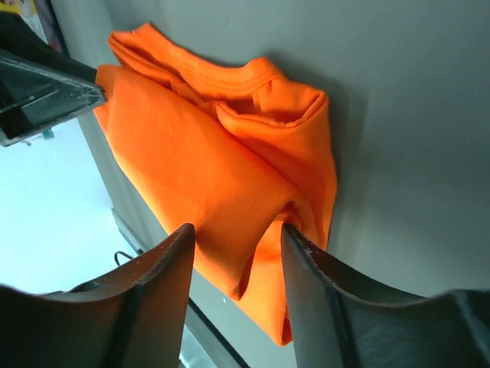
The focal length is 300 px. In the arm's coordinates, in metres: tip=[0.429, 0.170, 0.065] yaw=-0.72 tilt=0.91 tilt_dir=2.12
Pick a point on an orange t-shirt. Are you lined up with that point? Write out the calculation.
Orange t-shirt: pixel (200, 169)
Spot straight below the gripper: (237, 227)
Offset right in the image: about -0.035 m
Offset up in the image: about 0.016 m
Image right, in the arm's axes = (cos(yaw), sin(yaw)) = (cos(-0.72), sin(-0.72)) = (0.752, -0.659)
Image up, in the arm's axes = (-sin(yaw), cos(yaw)) = (0.659, 0.752)
Move = offset right * image right + offset up * image up = -0.035 * (0.752, -0.659) + 0.016 * (0.659, 0.752) = (-0.016, 0.035) m
Goal = tip + move = (0.429, 0.170) + (-0.016, 0.035) = (0.413, 0.205) m
Distance to move = sqrt((-0.016)^2 + 0.035^2) = 0.038 m
Lined up (within 0.02 m)? 0.038 >= 0.02, so no
